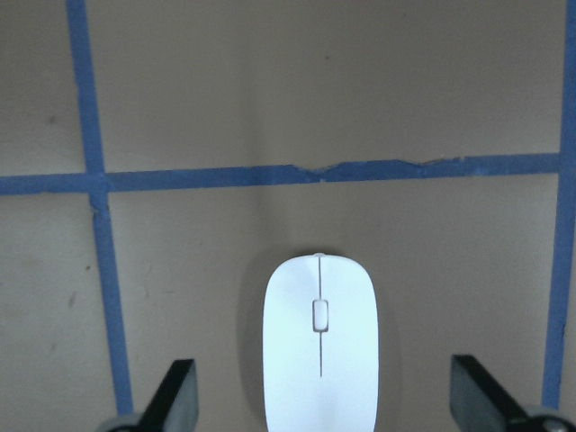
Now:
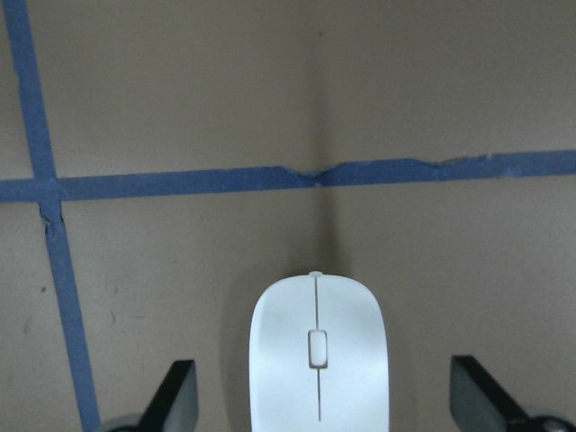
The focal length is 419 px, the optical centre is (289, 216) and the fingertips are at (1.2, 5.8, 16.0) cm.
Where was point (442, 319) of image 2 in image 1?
[424, 295]
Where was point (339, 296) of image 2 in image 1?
[339, 272]
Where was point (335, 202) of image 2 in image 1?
[336, 196]
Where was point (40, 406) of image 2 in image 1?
[78, 371]
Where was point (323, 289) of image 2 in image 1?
[325, 266]
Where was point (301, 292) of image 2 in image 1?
[306, 268]
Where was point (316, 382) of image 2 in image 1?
[318, 343]
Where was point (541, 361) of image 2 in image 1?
[506, 331]
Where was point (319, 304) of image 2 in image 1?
[322, 278]
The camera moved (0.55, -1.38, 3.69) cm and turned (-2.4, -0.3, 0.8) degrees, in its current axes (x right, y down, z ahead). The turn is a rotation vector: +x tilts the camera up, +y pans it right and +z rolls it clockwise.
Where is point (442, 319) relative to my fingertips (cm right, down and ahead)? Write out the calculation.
Same point in image 1: (424, 295)
Lens distortion: small
Without the rotation = (424, 295) rotated by (2.4, 0.3, -0.8) degrees = (426, 275)
Shift in y = 275 - 319 = -44 px
Pixels from centre = 275 - 216 = 59 px
Depth = (focal length · move down - pixels from centre · move ahead) / shift = (419 · (-1.38) - 59 · 3.69) / (-44) = (-578.22 - 217.71) / (-44) = -795.93 / (-44) = 18.1 cm
Right of the camera = (x - centre x) · depth / focal length = (442 - 289) · 18.1 / 419 = 6.6 cm
Down from the camera = (y - centre y) · depth / focal length = (319 - 216) · 18.1 / 419 = 4.4 cm
Offset = (right, down, depth) - fingertips = (6.6, 4.4, 18.1) - (1.2, 5.8, 16.0) = (5.4, -1.4, 2.1) cm
Would the fingertips close on that exact spot? no
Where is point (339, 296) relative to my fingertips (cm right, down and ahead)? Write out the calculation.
Same point in image 1: (339, 272)
Lens distortion: small
Without the rotation = (339, 272) rotated by (2.4, 0.3, -0.8) degrees = (342, 254)
Shift in y = 254 - 296 = -42 px
Pixels from centre = 254 - 216 = 38 px
Depth = (focal length · move down - pixels from centre · move ahead) / shift = (419 · (-1.38) - 38 · 3.69) / (-42) = (-578.22 - 140.22) / (-42) = -718.44 / (-42) = 17.1 cm
Right of the camera = (x - centre x) · depth / focal length = (339 - 289) · 17.1 / 419 = 2.0 cm
Down from the camera = (y - centre y) · depth / focal length = (296 - 216) · 17.1 / 419 = 3.3 cm
Offset = (right, down, depth) - fingertips = (2.0, 3.3, 17.1) - (1.2, 5.8, 16.0) = (0.8, -2.5, 1.1) cm
Would the fingertips close on that exact spot? no
